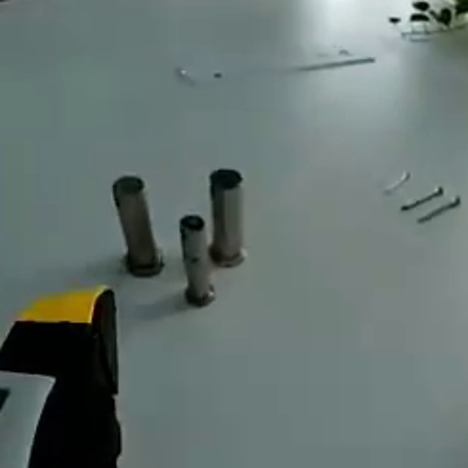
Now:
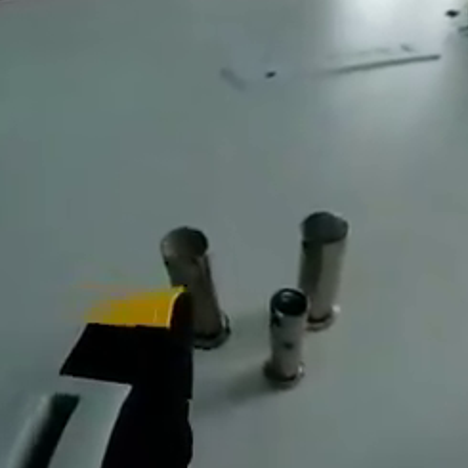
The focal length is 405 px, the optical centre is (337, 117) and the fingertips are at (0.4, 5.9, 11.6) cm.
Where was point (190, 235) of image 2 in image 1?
[131, 181]
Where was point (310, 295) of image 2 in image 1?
[219, 235]
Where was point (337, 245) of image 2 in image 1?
[234, 192]
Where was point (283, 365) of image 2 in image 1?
[197, 290]
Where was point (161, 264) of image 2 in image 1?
[113, 206]
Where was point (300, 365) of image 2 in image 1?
[210, 290]
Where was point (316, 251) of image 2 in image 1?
[219, 197]
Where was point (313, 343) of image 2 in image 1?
[223, 275]
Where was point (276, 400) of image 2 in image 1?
[191, 316]
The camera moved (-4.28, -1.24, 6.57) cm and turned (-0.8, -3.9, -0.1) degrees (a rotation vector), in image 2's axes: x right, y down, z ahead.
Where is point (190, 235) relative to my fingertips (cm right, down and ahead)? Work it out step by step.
Same point in image 1: (131, 181)
Lens distortion: large, but it has little effect on this depth
Corrected for the turn = (131, 181) rotated by (0.8, 3.9, 0.1) degrees = (165, 173)
Shift in y = 173 − 235 = -62 px
Pixels from centre = 173 − 117 = 56 px
Depth = (focal length × move down − pixels from centre × move ahead) / shift = (405 × (-1.24) − 56 × 6.57) / (-62) = (-502.2 − 367.92) / (-62) = -870.12 / (-62) = 14.0 cm
Right of the camera ≈ -5.6 cm
Down from the camera ≈ 4.4 cm
From the fingertips = (right, down, depth) − fingertips = (-5.6, 4.4, 14.0) − (0.4, 5.9, 11.6) = (-6.0, -1.5, 2.4) cm
Between the fingers? no
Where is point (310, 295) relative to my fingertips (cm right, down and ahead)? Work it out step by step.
Same point in image 1: (219, 235)
Lens distortion: large, but it has little effect on this depth
Corrected for the turn = (219, 235) rotated by (0.8, 3.9, 0.1) degrees = (249, 227)
Shift in y = 227 − 295 = -68 px
Pixels from centre = 227 − 117 = 110 px
Depth = (focal length × move down − pixels from centre × move ahead) / shift = (405 × (-1.24) − 110 × 6.57) / (-68) = (-502.2 − 722.7) / (-68) = -1224.9 / (-68) = 18.0 cm
Right of the camera ≈ -1.3 cm
Down from the camera ≈ 8.4 cm
From the fingertips = (right, down, depth) − fingertips = (-1.3, 8.4, 18.0) − (0.4, 5.9, 11.6) = (-1.7, 2.5, 6.4) cm
Between the fingers? no
